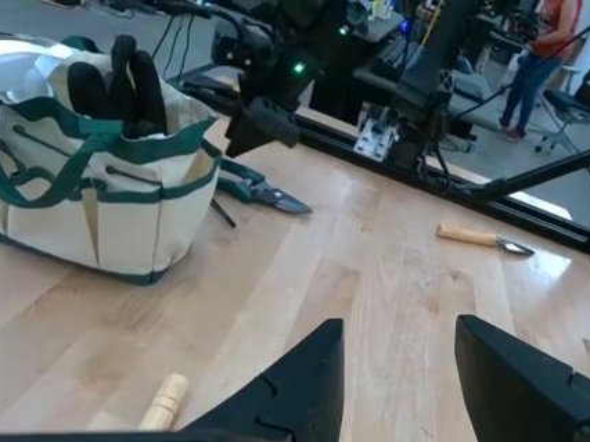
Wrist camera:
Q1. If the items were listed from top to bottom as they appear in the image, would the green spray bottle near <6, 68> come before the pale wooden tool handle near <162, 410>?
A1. Yes.

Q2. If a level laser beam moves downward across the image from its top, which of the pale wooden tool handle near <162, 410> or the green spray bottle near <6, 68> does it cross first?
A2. The green spray bottle.

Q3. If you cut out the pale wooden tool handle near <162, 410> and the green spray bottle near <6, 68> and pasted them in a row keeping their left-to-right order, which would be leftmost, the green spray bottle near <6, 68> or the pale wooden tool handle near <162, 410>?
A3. The green spray bottle.

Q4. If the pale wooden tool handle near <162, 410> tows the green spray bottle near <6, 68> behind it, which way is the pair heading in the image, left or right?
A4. Right.

